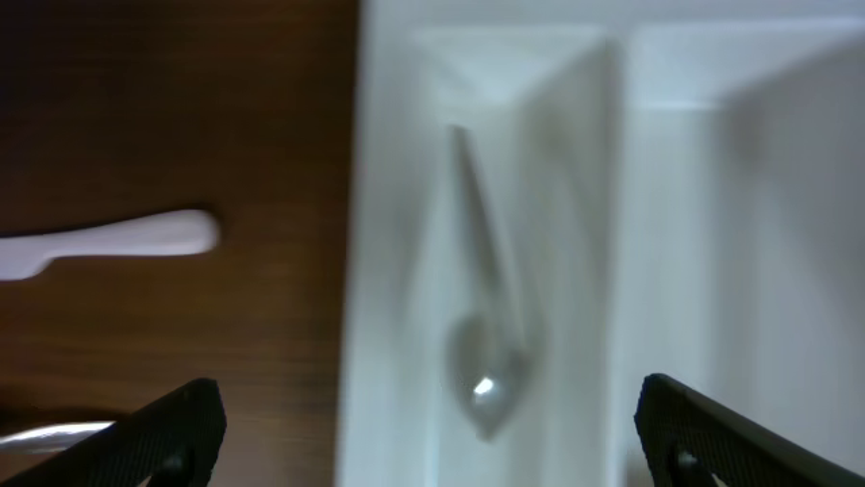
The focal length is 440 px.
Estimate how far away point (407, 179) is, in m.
0.164
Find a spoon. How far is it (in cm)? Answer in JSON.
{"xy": [488, 359], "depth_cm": 19.9}
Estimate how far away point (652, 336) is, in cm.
18.8
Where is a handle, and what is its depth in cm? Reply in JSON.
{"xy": [176, 232], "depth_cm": 22.3}
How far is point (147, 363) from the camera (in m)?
0.223
